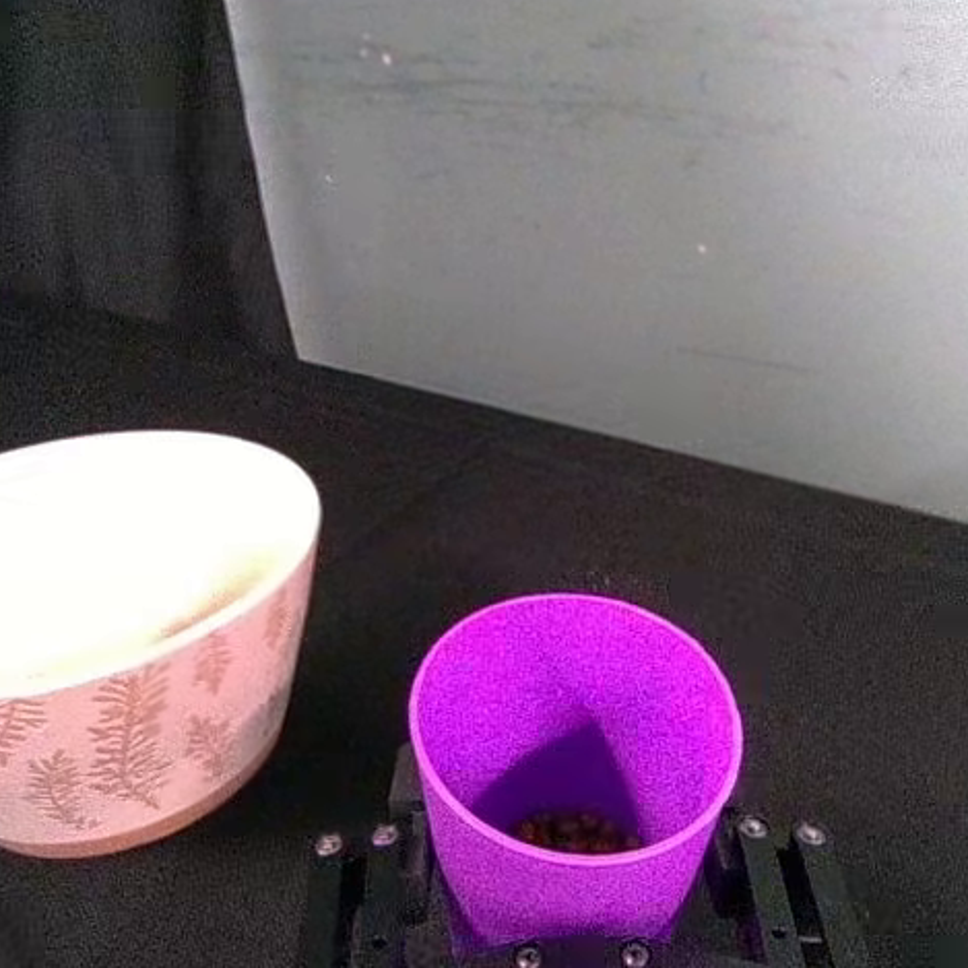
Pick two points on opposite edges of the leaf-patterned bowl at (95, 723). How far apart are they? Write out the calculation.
Real size ≈ 13.2 cm
Opposite edges: (83, 438), (83, 857)
Size in the image = 857 − 438 = 419 px
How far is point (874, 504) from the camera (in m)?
0.38
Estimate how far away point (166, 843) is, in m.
0.23
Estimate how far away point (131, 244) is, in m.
0.84
